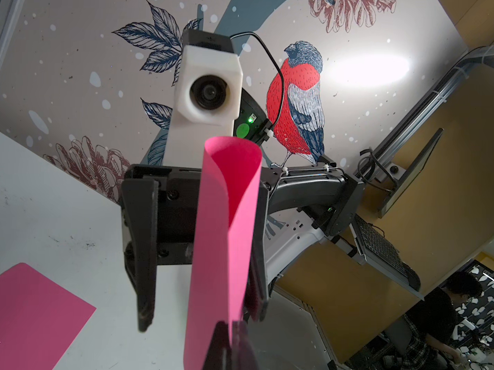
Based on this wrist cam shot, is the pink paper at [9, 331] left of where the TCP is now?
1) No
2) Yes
2) Yes

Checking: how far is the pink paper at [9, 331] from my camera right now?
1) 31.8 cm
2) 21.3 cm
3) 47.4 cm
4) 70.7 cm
1) 31.8 cm

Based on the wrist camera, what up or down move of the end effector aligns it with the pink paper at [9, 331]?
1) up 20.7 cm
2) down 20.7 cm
2) down 20.7 cm

